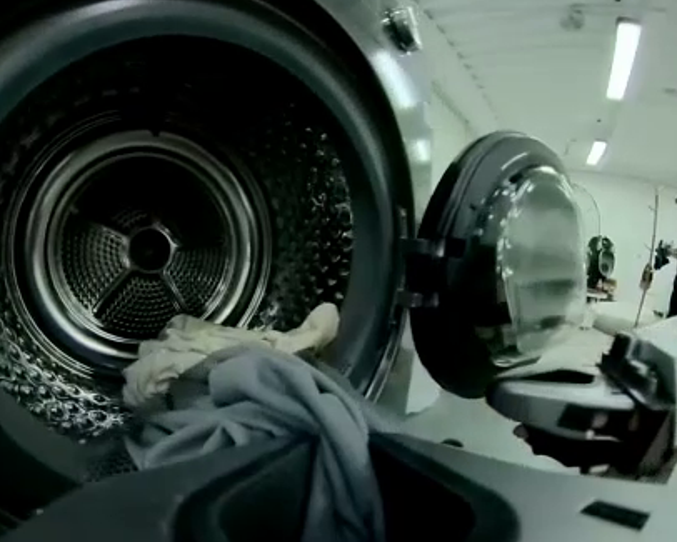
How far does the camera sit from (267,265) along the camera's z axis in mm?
657

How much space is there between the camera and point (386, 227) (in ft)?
0.970

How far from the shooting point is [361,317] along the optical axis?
12.88 inches

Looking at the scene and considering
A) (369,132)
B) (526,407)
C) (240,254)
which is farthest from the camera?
(240,254)

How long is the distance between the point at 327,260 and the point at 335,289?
67 millimetres

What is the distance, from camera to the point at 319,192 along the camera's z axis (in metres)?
0.498

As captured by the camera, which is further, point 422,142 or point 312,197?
point 312,197

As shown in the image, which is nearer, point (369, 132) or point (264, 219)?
point (369, 132)

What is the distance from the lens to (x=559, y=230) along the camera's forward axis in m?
0.342

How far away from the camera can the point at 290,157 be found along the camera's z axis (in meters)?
0.496

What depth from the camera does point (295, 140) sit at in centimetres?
45.6

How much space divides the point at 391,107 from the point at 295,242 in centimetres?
40.0

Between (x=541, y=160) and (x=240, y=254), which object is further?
(x=240, y=254)

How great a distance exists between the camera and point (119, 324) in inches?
17.14

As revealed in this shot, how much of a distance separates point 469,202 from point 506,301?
133mm

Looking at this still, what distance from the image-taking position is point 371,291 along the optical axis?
325 mm

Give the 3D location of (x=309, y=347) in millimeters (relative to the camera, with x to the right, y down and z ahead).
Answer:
(-39, 101, 319)

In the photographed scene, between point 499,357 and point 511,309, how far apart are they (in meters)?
0.102

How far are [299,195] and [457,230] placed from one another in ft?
1.173

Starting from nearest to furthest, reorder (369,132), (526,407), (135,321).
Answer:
(526,407) < (369,132) < (135,321)

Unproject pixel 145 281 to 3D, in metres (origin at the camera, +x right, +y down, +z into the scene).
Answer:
(-0.424, 0.009, 0.478)

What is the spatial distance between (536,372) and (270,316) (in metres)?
0.580

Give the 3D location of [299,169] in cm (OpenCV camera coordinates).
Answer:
(-7.8, -20.7, 50.0)
